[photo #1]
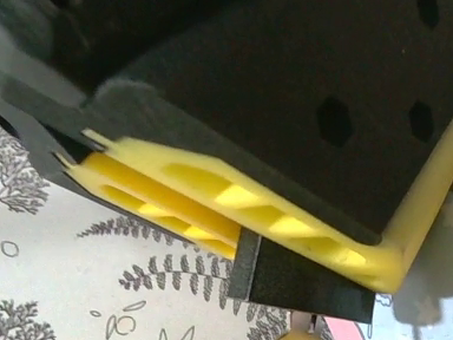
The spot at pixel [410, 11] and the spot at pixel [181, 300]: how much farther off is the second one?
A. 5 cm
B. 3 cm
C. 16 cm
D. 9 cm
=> D.
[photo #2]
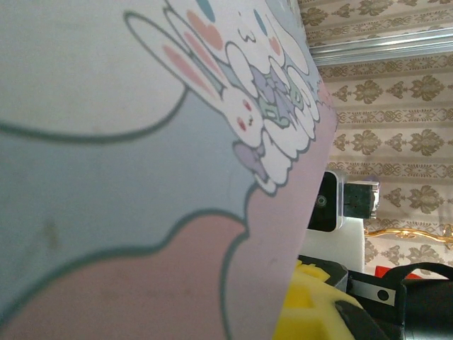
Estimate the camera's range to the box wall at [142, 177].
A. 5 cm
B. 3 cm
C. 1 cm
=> A.
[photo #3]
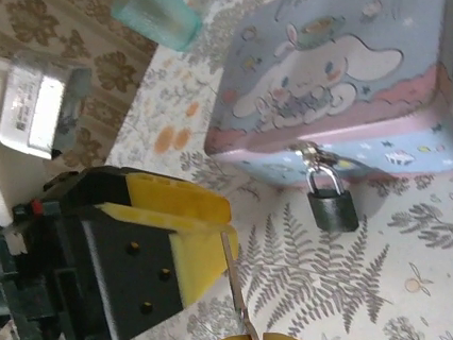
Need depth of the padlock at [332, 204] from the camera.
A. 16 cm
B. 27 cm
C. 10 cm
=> B.
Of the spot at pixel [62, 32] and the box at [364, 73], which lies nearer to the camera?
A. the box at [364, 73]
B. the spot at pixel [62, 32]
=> A.
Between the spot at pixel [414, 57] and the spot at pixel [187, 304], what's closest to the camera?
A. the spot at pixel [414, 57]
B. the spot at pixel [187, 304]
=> B.
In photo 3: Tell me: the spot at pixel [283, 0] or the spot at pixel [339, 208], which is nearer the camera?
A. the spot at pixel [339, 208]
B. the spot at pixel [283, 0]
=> A.
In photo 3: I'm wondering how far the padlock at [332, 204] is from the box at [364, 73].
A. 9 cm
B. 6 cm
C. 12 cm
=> A.
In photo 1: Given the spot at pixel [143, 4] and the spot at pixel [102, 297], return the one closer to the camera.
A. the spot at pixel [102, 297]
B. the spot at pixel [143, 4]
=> B.
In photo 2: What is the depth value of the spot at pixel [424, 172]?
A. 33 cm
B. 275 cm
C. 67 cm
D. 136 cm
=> C.
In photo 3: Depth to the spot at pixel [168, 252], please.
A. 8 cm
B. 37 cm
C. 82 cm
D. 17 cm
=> D.
